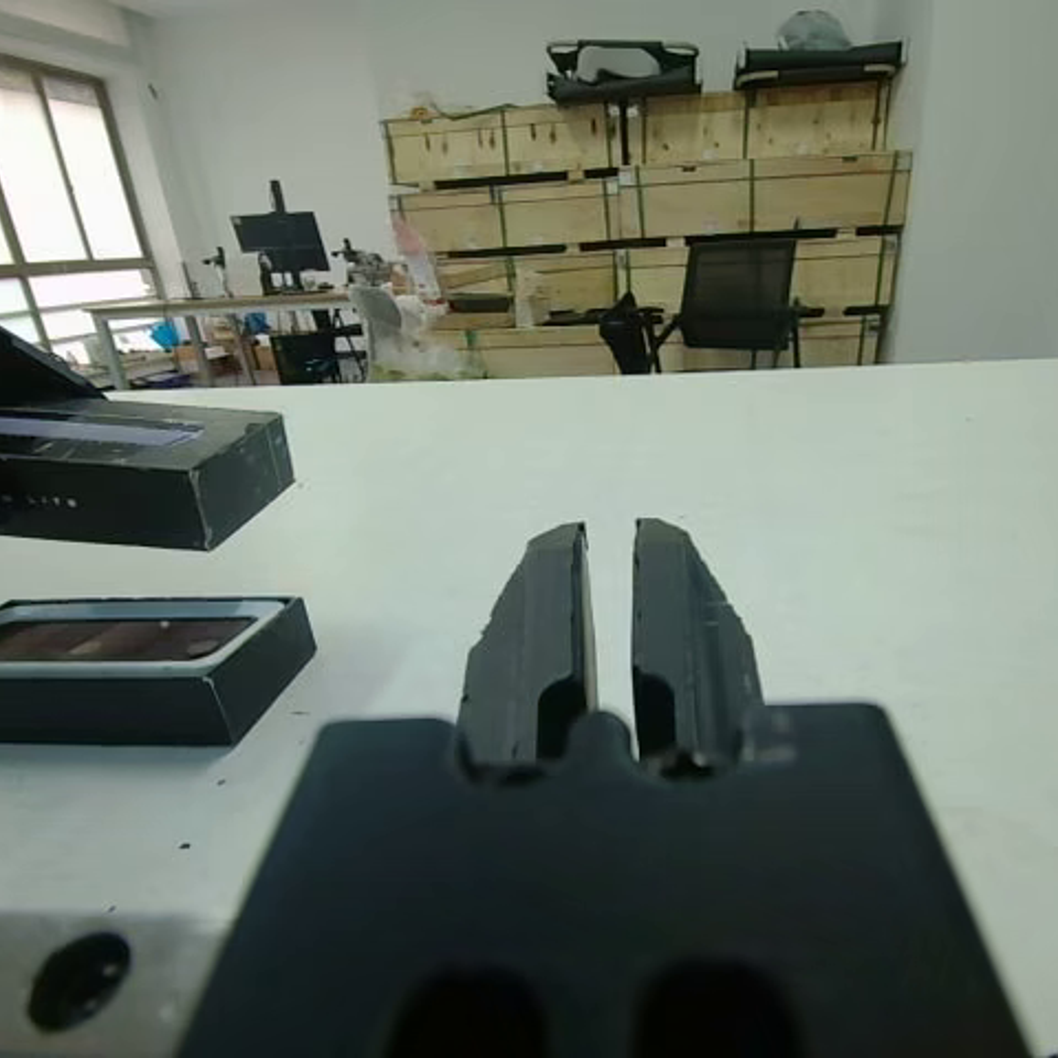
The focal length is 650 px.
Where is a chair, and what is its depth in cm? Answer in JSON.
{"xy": [739, 298], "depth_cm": 236.6}
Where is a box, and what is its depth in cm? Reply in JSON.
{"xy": [100, 695], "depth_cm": 17.4}
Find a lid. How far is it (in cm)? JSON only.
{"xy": [100, 468], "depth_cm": 17.5}
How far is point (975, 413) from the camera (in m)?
0.481
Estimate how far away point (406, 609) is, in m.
0.244
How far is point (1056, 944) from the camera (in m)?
0.115
